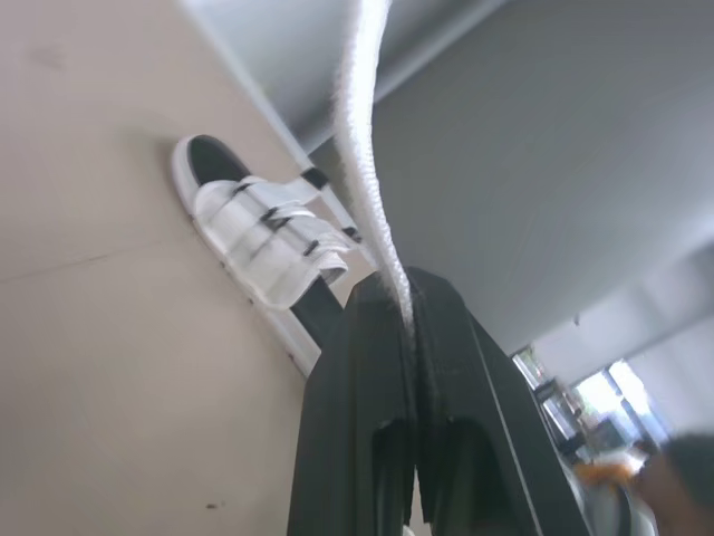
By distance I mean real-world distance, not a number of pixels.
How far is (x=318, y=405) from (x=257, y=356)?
0.244m

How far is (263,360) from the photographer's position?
298 mm

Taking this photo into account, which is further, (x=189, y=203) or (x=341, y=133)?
(x=189, y=203)

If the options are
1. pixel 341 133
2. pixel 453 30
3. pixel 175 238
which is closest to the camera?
pixel 341 133

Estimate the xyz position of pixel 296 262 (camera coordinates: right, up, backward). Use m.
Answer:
(-0.045, 0.003, -0.311)

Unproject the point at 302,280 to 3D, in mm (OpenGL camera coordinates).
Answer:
(-40, -10, -313)

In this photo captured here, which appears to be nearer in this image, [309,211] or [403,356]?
[403,356]

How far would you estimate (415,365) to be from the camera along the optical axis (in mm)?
66

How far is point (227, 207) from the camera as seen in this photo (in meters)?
0.308

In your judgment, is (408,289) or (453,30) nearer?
(408,289)

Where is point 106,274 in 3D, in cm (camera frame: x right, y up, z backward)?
(-13.2, -0.4, -22.7)

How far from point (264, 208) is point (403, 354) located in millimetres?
268

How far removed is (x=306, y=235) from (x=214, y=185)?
74mm

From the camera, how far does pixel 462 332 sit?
6.7cm

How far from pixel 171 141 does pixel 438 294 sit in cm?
37.7

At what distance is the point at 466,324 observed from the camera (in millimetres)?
68

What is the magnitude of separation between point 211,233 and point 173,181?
0.073 m

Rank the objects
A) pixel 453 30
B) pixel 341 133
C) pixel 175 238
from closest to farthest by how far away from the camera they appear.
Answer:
pixel 341 133 < pixel 175 238 < pixel 453 30

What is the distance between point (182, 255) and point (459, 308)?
26.3 cm

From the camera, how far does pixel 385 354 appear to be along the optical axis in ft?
0.208

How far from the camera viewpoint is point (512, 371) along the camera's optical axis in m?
0.064

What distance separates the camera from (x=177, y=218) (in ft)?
1.047

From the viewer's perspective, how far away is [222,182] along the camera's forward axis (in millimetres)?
326
